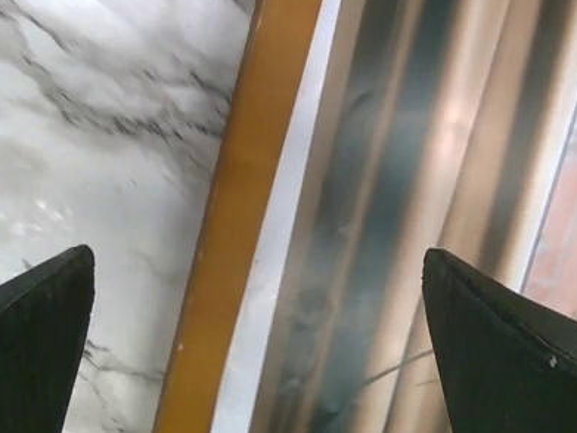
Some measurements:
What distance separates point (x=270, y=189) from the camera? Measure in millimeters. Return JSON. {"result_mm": 230}
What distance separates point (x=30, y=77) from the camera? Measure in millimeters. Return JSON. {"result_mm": 198}
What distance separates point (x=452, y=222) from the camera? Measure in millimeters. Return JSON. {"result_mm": 255}
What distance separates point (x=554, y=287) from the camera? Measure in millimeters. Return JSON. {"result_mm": 278}
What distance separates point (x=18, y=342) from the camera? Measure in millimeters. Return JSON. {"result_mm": 108}
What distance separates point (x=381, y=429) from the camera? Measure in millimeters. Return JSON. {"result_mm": 277}
